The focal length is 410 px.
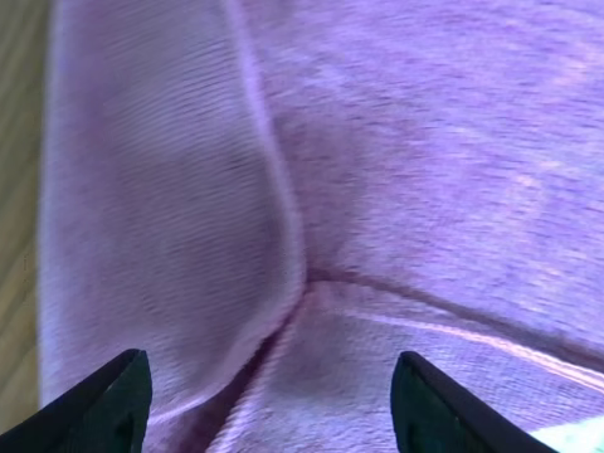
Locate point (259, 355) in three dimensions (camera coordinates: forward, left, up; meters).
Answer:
(0.131, 0.014, -0.042)

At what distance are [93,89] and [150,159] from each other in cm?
3.5

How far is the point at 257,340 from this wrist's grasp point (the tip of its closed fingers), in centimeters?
3.7

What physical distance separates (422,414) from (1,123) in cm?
17.3

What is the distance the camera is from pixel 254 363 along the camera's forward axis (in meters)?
0.130

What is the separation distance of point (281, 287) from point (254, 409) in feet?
0.132

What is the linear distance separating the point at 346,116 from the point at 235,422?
0.344 ft

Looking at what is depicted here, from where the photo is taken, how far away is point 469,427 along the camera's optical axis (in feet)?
0.206

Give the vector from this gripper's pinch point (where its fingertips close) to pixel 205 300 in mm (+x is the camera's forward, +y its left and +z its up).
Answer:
(43, 24, 9)

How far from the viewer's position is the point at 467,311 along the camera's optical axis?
13.3cm

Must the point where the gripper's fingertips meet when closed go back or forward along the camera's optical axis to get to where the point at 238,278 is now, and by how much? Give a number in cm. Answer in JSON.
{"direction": "forward", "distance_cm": 4.3}

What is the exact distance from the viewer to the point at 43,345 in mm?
145

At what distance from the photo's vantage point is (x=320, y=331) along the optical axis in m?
0.133

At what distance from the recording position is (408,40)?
0.134 m

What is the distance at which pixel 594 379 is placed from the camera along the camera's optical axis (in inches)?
4.98

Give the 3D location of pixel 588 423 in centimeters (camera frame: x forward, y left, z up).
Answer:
(12.7, -8.4, -5.8)

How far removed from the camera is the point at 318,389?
133mm

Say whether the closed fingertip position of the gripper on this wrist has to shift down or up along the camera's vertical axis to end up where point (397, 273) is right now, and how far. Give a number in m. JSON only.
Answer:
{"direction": "up", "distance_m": 0.019}

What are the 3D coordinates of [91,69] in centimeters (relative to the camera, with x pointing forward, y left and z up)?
(14.3, 7.8, 5.8)

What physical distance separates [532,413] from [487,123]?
0.293ft

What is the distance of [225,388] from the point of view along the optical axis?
0.129 meters

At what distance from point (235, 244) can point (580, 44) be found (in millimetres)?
123
